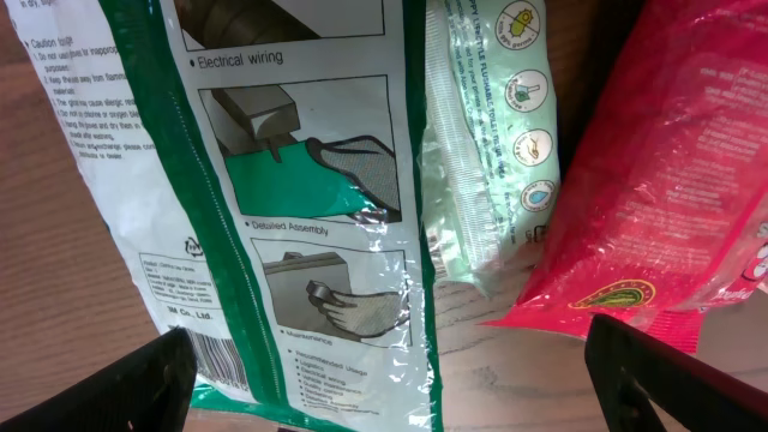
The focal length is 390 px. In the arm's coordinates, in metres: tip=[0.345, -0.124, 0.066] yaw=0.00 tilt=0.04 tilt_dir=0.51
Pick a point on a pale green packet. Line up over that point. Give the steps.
Pale green packet: at (492, 30)
Where the gripper would land: (377, 291)
Offset right in the image ≈ 0.034 m
Offset up in the image ≈ 0.075 m
Image right, in the arm's axes = (cos(yaw), sin(yaw)) = (cos(0.00), sin(0.00)) = (1.000, 0.000)
Image up, in the arm's axes = (-sin(yaw), cos(yaw)) = (0.000, 1.000)
Move = offset right × image right + offset up × image up = 0.034 × (1.000, 0.000) + 0.075 × (0.000, 1.000) = (0.034, 0.075) m
Goal = tip + move = (0.345, -0.124) + (0.034, 0.075) = (0.379, -0.049) m
Length of the move = √(0.034² + 0.075²) = 0.082 m
Lined up to begin with (within 0.02 m)? 0.082 ≥ 0.02, so no
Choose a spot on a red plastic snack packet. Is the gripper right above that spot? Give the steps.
Red plastic snack packet: at (657, 239)
Where the gripper would land: (377, 291)
Offset right in the image ≈ 0.090 m
Offset up in the image ≈ 0.014 m
Image right, in the arm's axes = (cos(yaw), sin(yaw)) = (cos(0.00), sin(0.00)) = (1.000, 0.000)
Image up, in the arm's axes = (-sin(yaw), cos(yaw)) = (0.000, 1.000)
Move = offset right × image right + offset up × image up = 0.090 × (1.000, 0.000) + 0.014 × (0.000, 1.000) = (0.090, 0.014) m
Goal = tip + move = (0.345, -0.124) + (0.090, 0.014) = (0.435, -0.110) m
Length of the move = √(0.090² + 0.014²) = 0.091 m
Lined up (within 0.02 m)? 0.091 ≥ 0.02, so no
